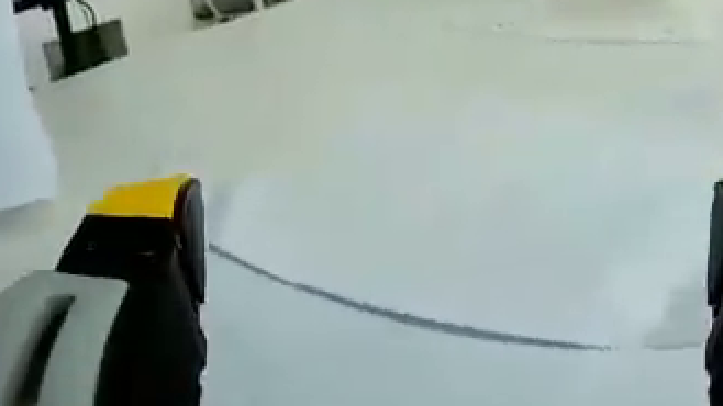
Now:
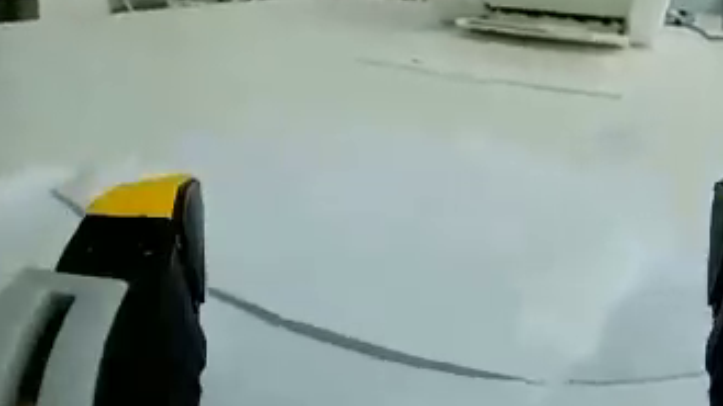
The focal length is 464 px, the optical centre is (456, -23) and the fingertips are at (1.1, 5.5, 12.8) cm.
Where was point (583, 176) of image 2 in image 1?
[658, 137]
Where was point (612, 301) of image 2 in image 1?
[678, 264]
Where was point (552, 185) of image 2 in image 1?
[629, 150]
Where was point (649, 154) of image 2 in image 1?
out of view
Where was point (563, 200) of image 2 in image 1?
[639, 165]
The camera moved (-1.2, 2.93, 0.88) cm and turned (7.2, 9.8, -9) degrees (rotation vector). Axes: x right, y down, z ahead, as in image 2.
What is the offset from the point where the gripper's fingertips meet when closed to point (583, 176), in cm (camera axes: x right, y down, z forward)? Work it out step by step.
In image 1: (658, 137)
Lens distortion: too large to triangulate
Estimated depth ≈ 25.0 cm
Right of the camera ≈ 7.5 cm
Down from the camera ≈ 11.8 cm
From the fingertips = (right, down, depth) − fingertips = (7.5, 11.8, 25.0) − (1.1, 5.5, 12.8) = (6.4, 6.3, 12.2) cm
Would closing now pinch that exact spot? no
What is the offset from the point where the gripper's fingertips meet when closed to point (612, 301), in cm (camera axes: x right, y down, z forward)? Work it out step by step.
In image 1: (678, 264)
Lens distortion: too large to triangulate
Estimated depth ≈ 13.7 cm
Right of the camera ≈ 5.9 cm
Down from the camera ≈ 12.3 cm
From the fingertips = (right, down, depth) − fingertips = (5.9, 12.3, 13.7) − (1.1, 5.5, 12.8) = (4.8, 6.8, 0.9) cm
Would closing now pinch that exact spot? no
